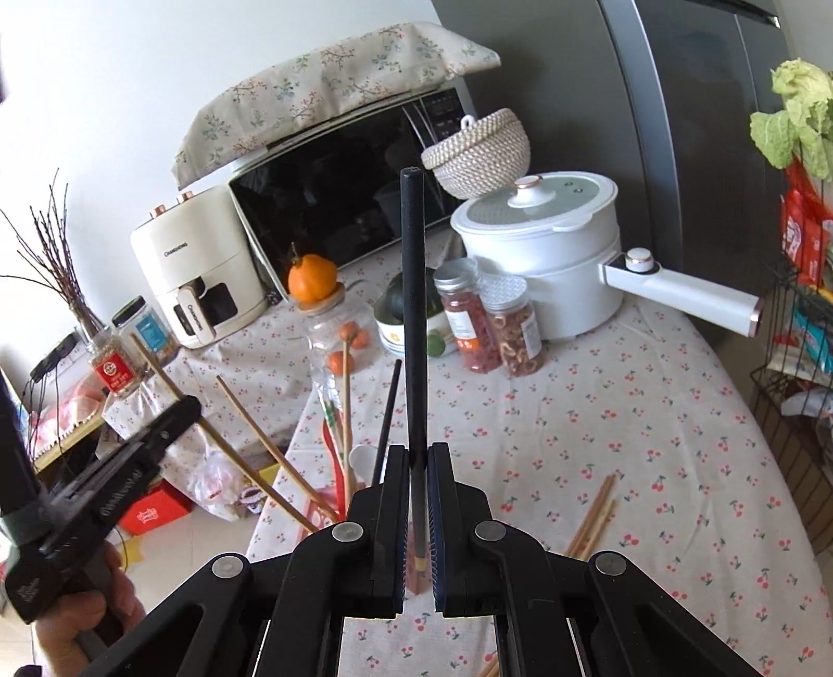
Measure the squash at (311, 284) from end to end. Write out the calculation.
Actual span ≈ 7.5 cm
Edges: (309, 303), (316, 255)
Span in the image = √((316 - 309)² + (303 - 255)²) = 49 px
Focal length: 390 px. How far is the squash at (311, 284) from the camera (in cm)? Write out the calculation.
Depth = focal length × actual span / span in the image = 390 × 7.5 / 49 = 59.7 cm
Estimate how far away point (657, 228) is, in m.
0.571
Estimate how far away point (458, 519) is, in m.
0.084
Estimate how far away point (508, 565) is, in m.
0.068
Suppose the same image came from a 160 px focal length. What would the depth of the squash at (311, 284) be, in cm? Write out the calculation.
Depth = focal length × actual span / span in the image = 160 × 7.5 / 49 = 24.5 cm
